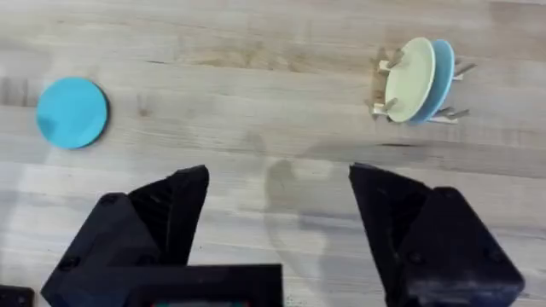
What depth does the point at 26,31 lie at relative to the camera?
51.6 cm

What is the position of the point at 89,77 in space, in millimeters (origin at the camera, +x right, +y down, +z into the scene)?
(-306, -118, 509)

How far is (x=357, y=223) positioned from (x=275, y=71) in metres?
0.273

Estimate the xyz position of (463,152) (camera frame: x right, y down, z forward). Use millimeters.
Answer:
(291, 5, 486)

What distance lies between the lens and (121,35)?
51.1 centimetres

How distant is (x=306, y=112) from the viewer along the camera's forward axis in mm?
496

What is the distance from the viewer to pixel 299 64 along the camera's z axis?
1.639 feet

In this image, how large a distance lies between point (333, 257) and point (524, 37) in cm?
45.7

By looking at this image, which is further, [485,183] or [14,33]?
[14,33]

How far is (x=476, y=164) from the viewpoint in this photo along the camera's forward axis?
485 millimetres

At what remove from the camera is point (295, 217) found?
1.606 feet

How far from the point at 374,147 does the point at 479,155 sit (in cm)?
16.1

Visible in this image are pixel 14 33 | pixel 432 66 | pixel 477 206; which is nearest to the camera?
pixel 432 66

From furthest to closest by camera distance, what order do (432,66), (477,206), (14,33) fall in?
1. (14,33)
2. (477,206)
3. (432,66)

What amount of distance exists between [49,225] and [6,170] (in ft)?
0.379

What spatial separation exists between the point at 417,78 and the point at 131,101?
430 millimetres

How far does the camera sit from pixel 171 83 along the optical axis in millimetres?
505

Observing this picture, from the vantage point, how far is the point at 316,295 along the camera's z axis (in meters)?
0.483

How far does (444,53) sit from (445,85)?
0.044m

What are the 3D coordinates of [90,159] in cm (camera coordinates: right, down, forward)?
(-30.1, 1.7, 50.3)

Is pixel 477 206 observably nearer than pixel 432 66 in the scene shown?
No

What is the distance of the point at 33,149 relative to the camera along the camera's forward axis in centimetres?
50.7

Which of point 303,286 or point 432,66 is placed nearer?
point 432,66
